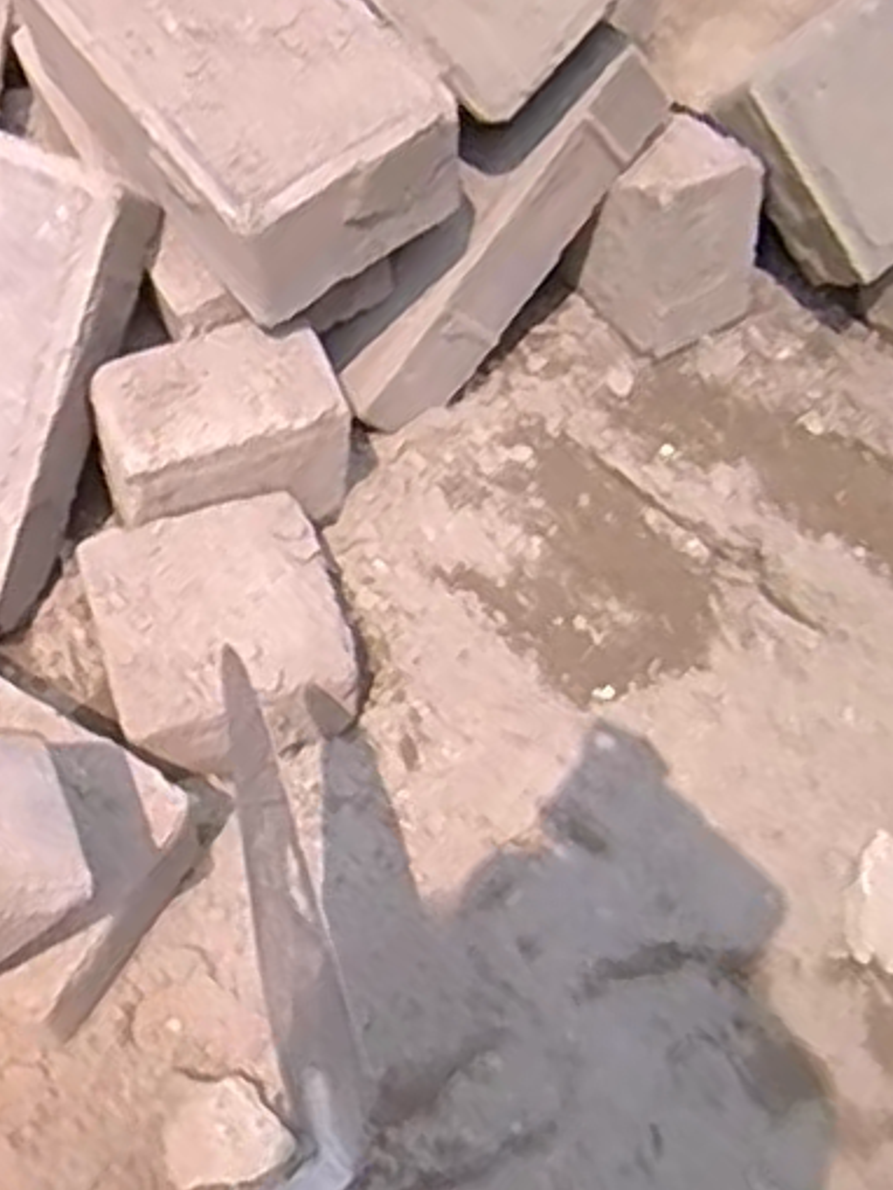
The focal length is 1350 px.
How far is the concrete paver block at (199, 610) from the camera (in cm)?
60.7
